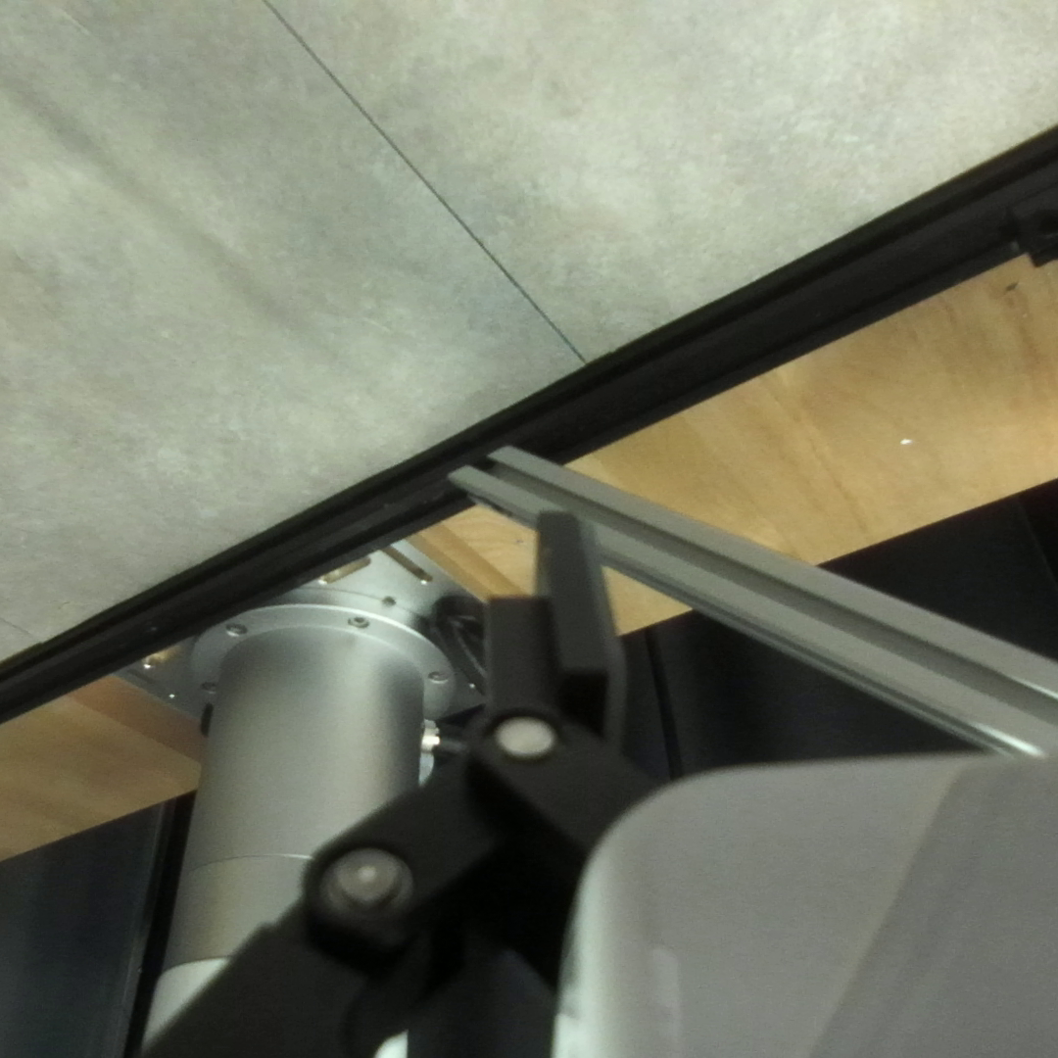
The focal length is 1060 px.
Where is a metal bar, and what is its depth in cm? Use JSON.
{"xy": [774, 597], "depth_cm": 26.5}
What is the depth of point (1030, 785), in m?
0.080
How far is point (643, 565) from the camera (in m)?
0.290
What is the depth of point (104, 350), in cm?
35.8
